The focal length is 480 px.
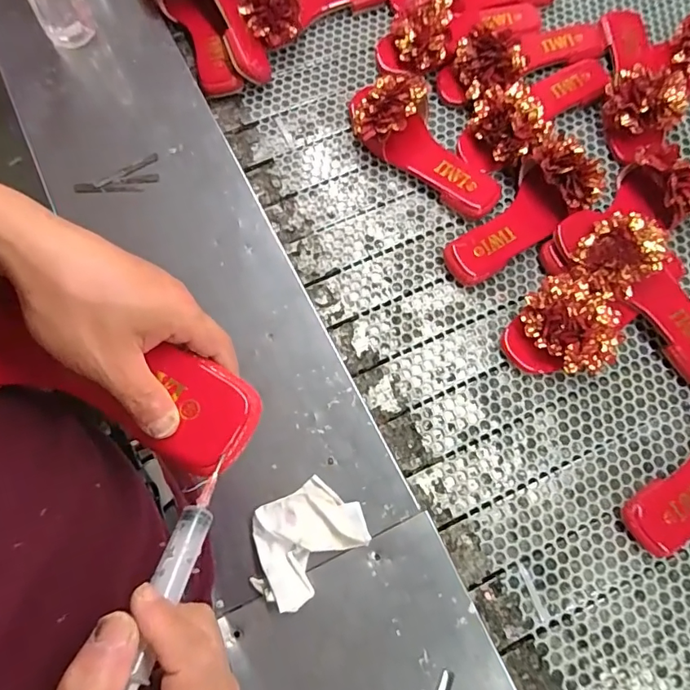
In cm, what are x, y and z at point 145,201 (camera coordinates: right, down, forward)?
(-25.7, -18.5, 61.5)

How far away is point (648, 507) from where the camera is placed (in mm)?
518

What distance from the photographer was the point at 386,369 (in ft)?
1.91

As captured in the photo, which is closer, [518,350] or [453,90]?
[518,350]

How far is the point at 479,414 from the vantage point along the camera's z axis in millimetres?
564

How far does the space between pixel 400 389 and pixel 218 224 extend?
12.03 inches

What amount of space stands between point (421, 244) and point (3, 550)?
1.765 ft

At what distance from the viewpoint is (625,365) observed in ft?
1.91

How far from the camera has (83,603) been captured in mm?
239

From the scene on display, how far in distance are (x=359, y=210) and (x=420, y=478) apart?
0.36 metres

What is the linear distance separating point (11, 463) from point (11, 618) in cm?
7.4

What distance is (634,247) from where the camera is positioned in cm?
52.6

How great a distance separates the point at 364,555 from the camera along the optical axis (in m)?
0.49

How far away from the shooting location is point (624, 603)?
0.51 metres

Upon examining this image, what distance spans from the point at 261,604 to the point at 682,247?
2.210ft

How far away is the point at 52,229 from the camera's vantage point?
9.80 inches

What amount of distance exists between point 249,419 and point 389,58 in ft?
2.10

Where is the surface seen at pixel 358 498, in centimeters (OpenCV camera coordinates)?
(1.4, 16.4, 51.0)

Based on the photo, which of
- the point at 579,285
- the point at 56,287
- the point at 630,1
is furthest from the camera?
the point at 630,1

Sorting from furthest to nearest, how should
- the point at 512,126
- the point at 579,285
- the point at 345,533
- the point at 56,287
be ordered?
the point at 512,126 > the point at 579,285 > the point at 345,533 > the point at 56,287

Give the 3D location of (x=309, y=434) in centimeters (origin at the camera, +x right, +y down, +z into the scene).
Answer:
(-3.9, 9.9, 53.2)

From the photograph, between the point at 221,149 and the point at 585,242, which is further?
the point at 221,149

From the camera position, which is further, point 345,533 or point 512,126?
point 512,126
